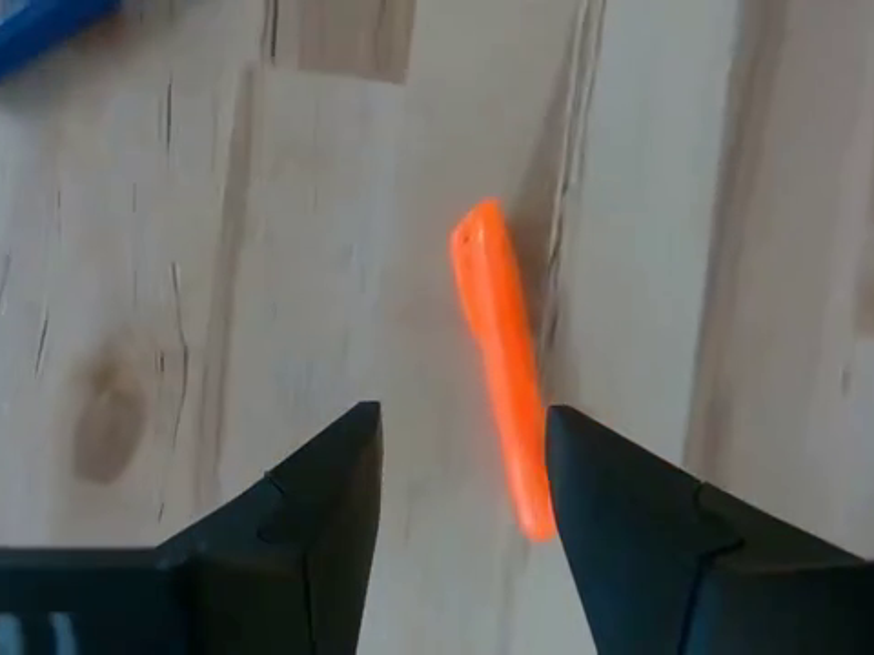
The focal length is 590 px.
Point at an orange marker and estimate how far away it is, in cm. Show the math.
Pixel: (499, 357)
Edges: (470, 210), (554, 536)
Size in pixels = sqrt((554 - 470)**2 + (536 - 210)**2) = 337 px
Actual size ~ 8.1 cm
Distance from the camera = focal length * actual size / size in pixels = 590 * 8.1 / 337 = 14.2 cm
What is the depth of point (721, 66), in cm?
14.8
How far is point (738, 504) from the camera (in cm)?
7.0
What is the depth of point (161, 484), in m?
0.148
